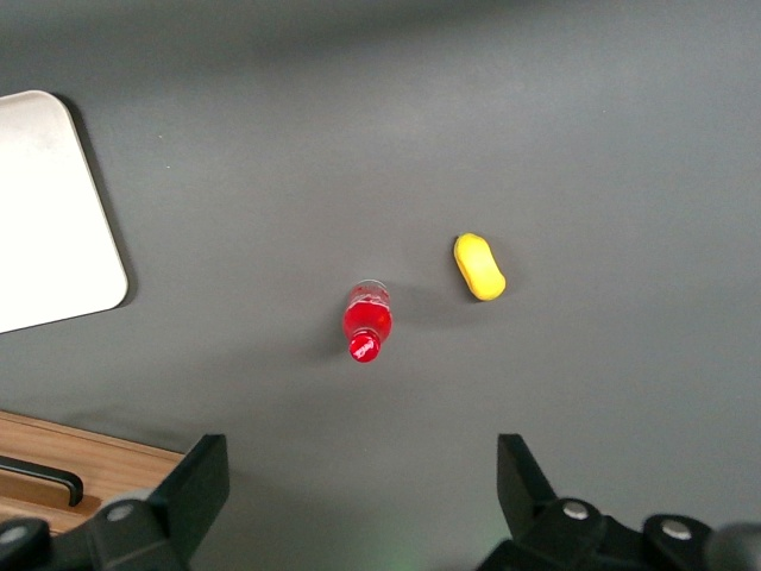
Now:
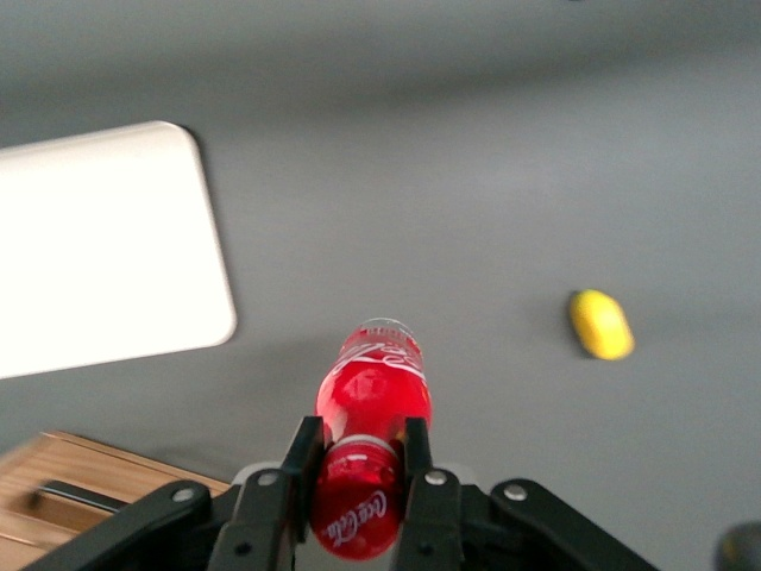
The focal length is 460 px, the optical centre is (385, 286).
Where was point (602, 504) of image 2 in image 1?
[501, 442]
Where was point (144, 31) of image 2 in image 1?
out of view
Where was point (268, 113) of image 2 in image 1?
[139, 78]
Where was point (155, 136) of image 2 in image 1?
[29, 105]
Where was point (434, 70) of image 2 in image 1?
[298, 26]
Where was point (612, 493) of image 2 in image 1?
[511, 430]
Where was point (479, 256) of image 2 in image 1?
[359, 207]
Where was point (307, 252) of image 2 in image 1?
[192, 213]
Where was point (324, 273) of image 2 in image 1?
[210, 232]
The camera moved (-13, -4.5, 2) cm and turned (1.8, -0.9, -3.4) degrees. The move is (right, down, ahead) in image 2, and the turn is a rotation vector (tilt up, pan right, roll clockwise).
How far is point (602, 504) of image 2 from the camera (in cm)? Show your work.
Same point in image 1: (501, 442)
Lens distortion: small
Without the rotation = (501, 442) rotated by (-1.8, 0.9, 3.4) degrees = (500, 466)
Disparity in x = 500 - 602 = -102 px
Pixels from centre = 500 - 385 = 115 px
Depth = (focal length * move right - pixels from centre * move ahead) / disparity = (460 * (-13) - 115 * 2) / (-102) = (-5980 - 230) / (-102) = -6210 / (-102) = 60.9 cm
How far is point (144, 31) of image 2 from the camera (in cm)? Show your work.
Same point in image 1: out of view, so can't triangulate
Depth by eye ≈ 50.7 cm
